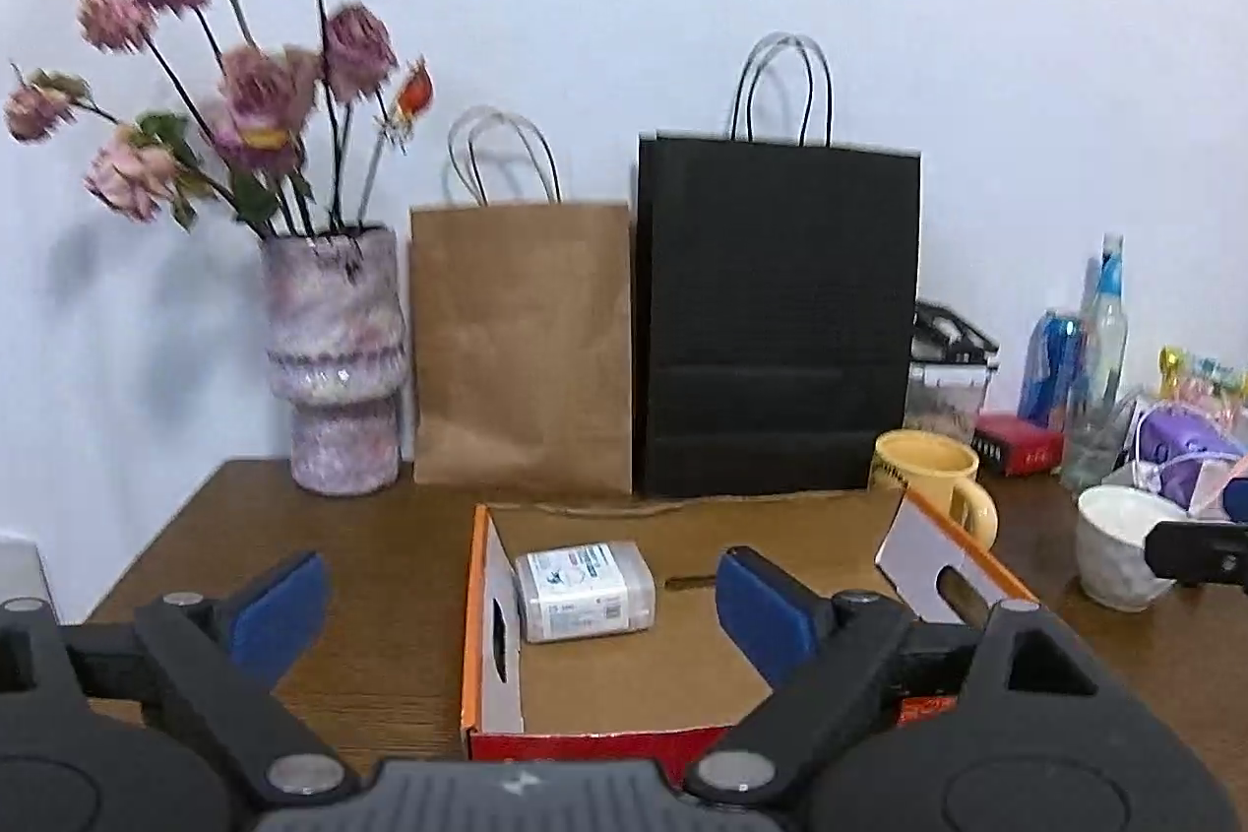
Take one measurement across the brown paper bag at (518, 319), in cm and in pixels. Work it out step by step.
Physical span ~ 20.6 cm
Edge pixels: (413, 320), (629, 319)
Apparent span = sqrt((629 - 413)**2 + (320 - 319)**2) = 216 px
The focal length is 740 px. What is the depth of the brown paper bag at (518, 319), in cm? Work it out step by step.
Distance = focal length * physical span / apparent span = 740 * 20.6 / 216 = 70.6 cm
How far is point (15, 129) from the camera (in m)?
0.51
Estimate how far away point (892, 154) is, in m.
0.58
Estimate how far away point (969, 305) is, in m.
0.73
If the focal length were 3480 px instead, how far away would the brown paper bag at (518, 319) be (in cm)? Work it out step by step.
Distance = focal length * physical span / apparent span = 3480 * 20.6 / 216 = 331.9 cm
